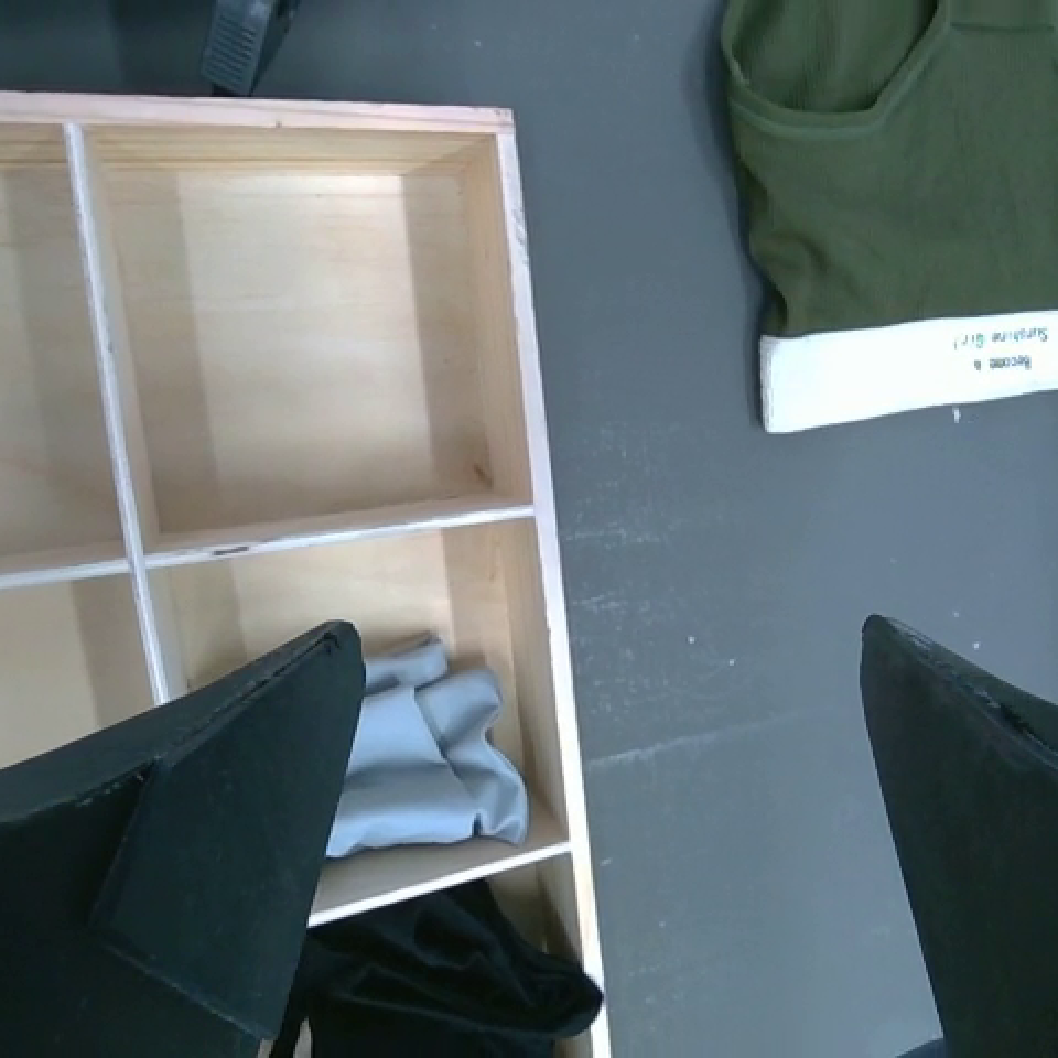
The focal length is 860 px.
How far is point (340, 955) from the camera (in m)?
0.260
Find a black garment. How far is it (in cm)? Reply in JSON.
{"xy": [430, 975], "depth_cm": 26.5}
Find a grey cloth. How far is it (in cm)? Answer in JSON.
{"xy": [426, 776], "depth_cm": 26.8}
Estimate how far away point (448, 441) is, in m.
0.290
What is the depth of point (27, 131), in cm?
20.5
